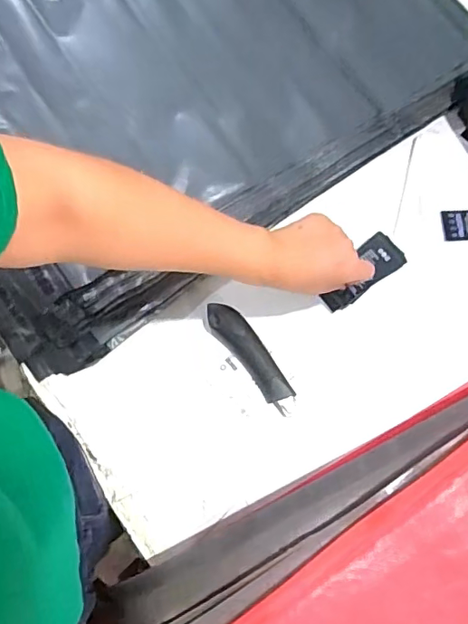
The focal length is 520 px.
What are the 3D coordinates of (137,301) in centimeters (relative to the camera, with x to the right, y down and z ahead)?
(-10.6, -0.9, 57.8)

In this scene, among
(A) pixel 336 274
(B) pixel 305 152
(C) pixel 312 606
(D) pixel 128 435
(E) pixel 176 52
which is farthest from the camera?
(E) pixel 176 52

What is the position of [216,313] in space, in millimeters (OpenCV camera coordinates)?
(-19, 4, 573)

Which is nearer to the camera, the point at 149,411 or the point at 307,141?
the point at 149,411

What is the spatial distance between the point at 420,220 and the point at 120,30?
0.44m

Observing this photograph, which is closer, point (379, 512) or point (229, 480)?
point (379, 512)

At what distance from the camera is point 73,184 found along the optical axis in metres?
0.35

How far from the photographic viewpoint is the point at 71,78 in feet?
2.24

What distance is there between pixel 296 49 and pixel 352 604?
2.035 feet

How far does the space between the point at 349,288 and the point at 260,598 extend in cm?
32.1

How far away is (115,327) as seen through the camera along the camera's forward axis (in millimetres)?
568

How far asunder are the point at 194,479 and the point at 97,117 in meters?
0.45

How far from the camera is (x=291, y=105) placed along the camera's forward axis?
648mm

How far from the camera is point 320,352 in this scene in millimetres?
590

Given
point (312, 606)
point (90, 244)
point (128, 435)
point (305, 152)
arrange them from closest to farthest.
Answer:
point (90, 244)
point (312, 606)
point (128, 435)
point (305, 152)

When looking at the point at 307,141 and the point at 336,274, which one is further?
the point at 307,141

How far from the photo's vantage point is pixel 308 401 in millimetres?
573

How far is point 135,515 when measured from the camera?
52.4 centimetres

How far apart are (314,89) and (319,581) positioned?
54.1cm

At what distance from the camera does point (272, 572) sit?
1.415 feet

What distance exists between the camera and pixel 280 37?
68.4 centimetres

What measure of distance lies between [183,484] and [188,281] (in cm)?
22.3

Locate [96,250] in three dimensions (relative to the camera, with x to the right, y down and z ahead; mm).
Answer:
(-98, -42, 379)
